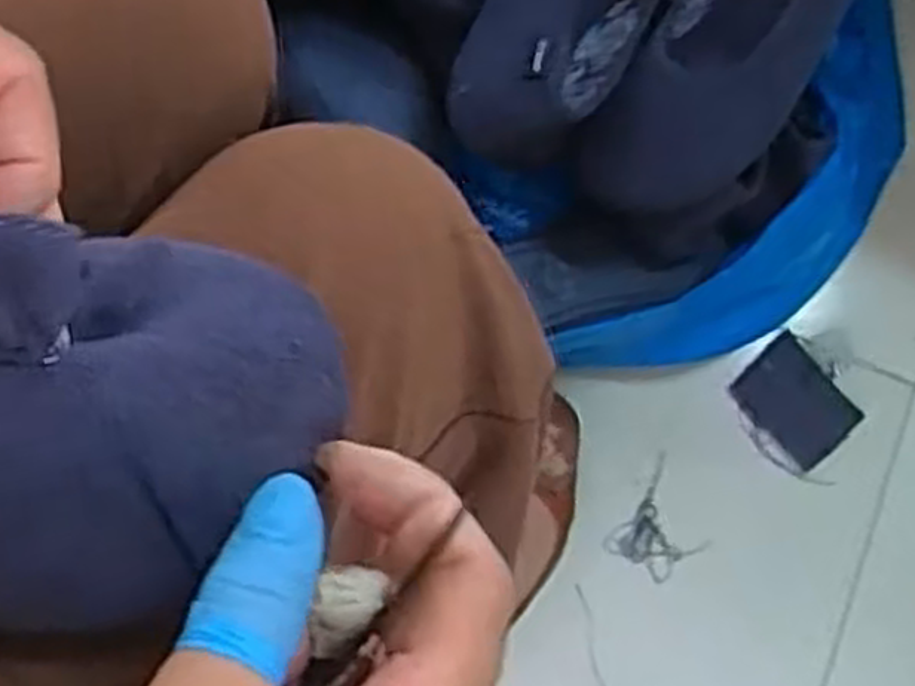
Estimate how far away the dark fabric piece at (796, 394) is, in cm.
78.5
